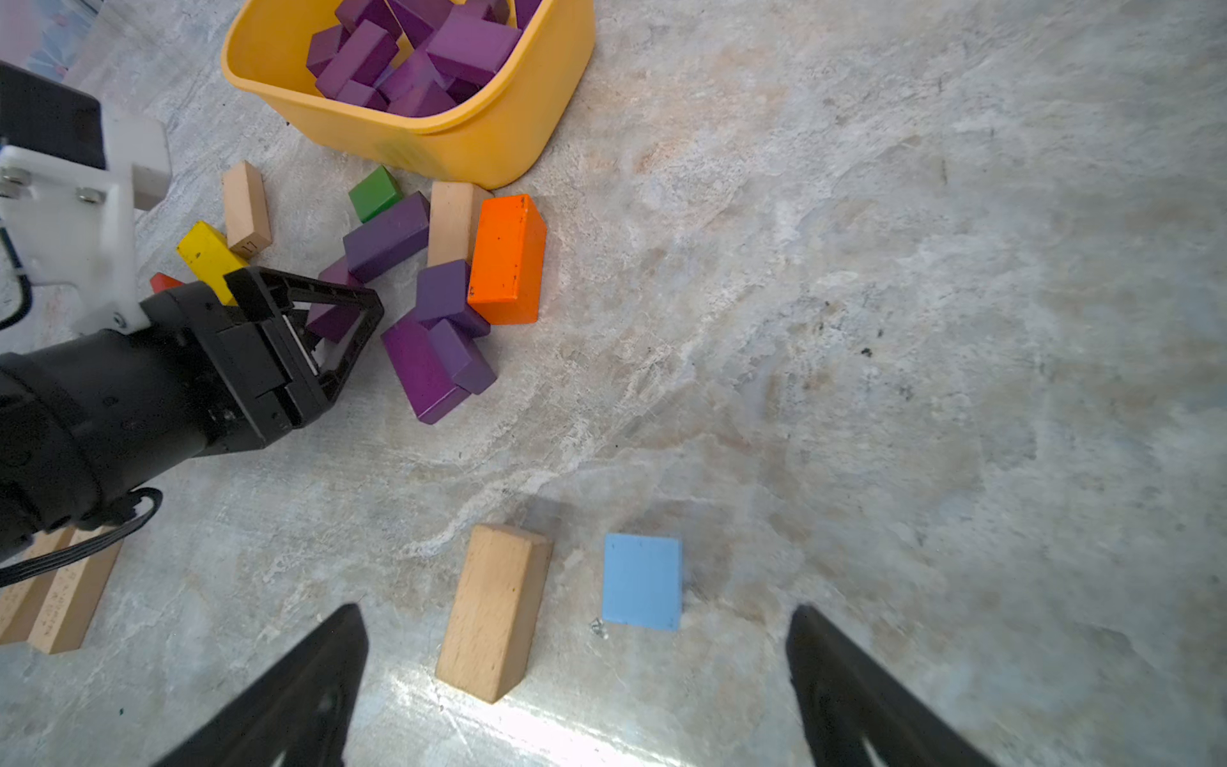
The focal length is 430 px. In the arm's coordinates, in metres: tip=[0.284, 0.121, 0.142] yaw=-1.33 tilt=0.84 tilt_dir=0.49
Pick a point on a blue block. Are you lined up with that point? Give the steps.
Blue block: at (641, 600)
Where the gripper would land, going straight down: (650, 589)
Gap right in the picture ≈ -0.003 m
Gap up in the picture ≈ -0.004 m
Picture right, in the arm's axes = (cos(yaw), sin(yaw)) = (cos(-1.33), sin(-1.33)) = (0.238, -0.971)
Picture up, in the arm's axes = (-sin(yaw), cos(yaw)) = (0.971, 0.238)
Move = gap right × picture right + gap up × picture up = -0.003 × (0.238, -0.971) + (-0.004) × (0.971, 0.238) = (-0.005, 0.002) m
New position = tip + move = (0.284, 0.121) + (-0.005, 0.002) = (0.279, 0.123) m
Distance to move = √((-0.005)² + 0.002²) = 0.005 m
Lined up (within 0.02 m)? 0.005 < 0.02, so yes
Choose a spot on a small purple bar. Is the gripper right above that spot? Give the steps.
Small purple bar: at (466, 365)
Where the gripper would land, going straight down: (650, 589)
Gap right in the picture ≈ -0.096 m
Gap up in the picture ≈ 0.104 m
Picture right, in the arm's axes = (cos(yaw), sin(yaw)) = (cos(-1.33), sin(-1.33)) = (0.238, -0.971)
Picture up, in the arm's axes = (-sin(yaw), cos(yaw)) = (0.971, 0.238)
Move = gap right × picture right + gap up × picture up = -0.096 × (0.238, -0.971) + 0.104 × (0.971, 0.238) = (0.078, 0.118) m
New position = tip + move = (0.284, 0.121) + (0.078, 0.118) = (0.362, 0.239) m
Distance to move = √(0.078² + 0.118²) = 0.141 m
Lined up (within 0.02 m)? 0.141 ≥ 0.02, so no
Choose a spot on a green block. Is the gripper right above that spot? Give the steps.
Green block: at (377, 193)
Where the gripper would land, going straight down: (650, 589)
Gap right in the picture ≈ -0.185 m
Gap up in the picture ≈ 0.239 m
Picture right, in the arm's axes = (cos(yaw), sin(yaw)) = (cos(-1.33), sin(-1.33)) = (0.238, -0.971)
Picture up, in the arm's axes = (-sin(yaw), cos(yaw)) = (0.971, 0.238)
Move = gap right × picture right + gap up × picture up = -0.185 × (0.238, -0.971) + 0.239 × (0.971, 0.238) = (0.188, 0.237) m
New position = tip + move = (0.284, 0.121) + (0.188, 0.237) = (0.472, 0.358) m
Distance to move = √(0.188² + 0.237²) = 0.303 m
Lined up (within 0.02 m)? 0.303 ≥ 0.02, so no
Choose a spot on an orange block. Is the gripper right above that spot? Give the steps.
Orange block: at (509, 254)
Where the gripper would land, going straight down: (650, 589)
Gap right in the picture ≈ -0.071 m
Gap up in the picture ≈ 0.163 m
Picture right, in the arm's axes = (cos(yaw), sin(yaw)) = (cos(-1.33), sin(-1.33)) = (0.238, -0.971)
Picture up, in the arm's axes = (-sin(yaw), cos(yaw)) = (0.971, 0.238)
Move = gap right × picture right + gap up × picture up = -0.071 × (0.238, -0.971) + 0.163 × (0.971, 0.238) = (0.141, 0.108) m
New position = tip + move = (0.284, 0.121) + (0.141, 0.108) = (0.425, 0.229) m
Distance to move = √(0.141² + 0.108²) = 0.178 m
Lined up (within 0.02 m)? 0.178 ≥ 0.02, so no
